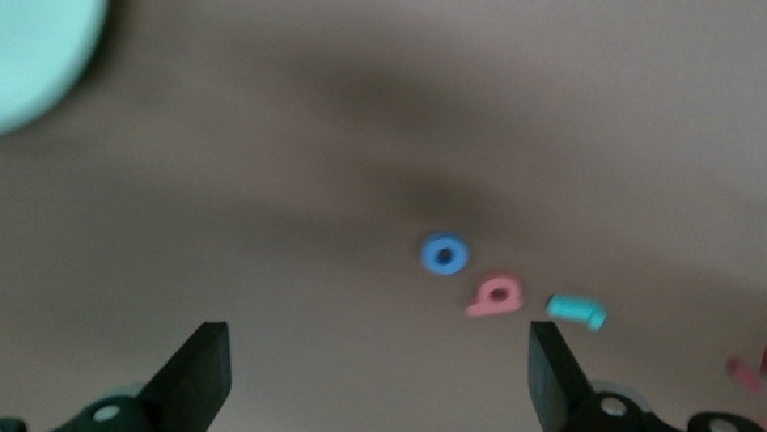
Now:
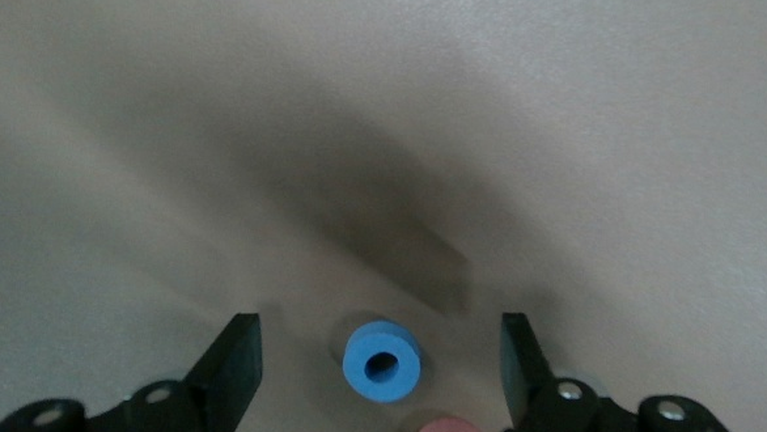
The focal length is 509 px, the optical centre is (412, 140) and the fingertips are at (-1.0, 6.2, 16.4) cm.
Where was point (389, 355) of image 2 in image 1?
[448, 249]
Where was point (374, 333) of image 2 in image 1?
[439, 239]
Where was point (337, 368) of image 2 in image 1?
[415, 263]
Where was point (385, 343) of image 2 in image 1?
[446, 243]
